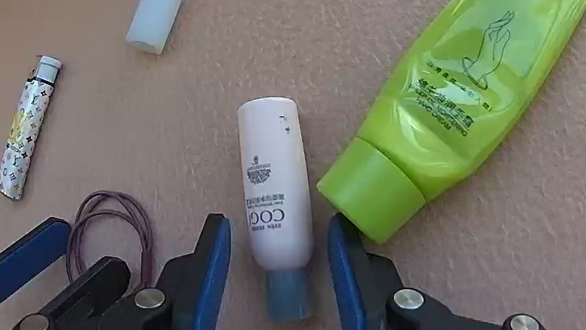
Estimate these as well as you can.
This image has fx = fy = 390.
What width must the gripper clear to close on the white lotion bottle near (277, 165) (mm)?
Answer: about 21mm
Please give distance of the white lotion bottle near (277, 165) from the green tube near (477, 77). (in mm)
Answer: about 68mm
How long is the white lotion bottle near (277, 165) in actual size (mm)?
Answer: about 72mm
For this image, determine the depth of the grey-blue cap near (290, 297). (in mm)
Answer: about 113mm
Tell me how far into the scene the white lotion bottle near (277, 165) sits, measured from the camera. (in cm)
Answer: about 11.9cm
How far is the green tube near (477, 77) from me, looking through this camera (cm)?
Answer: about 10.9cm
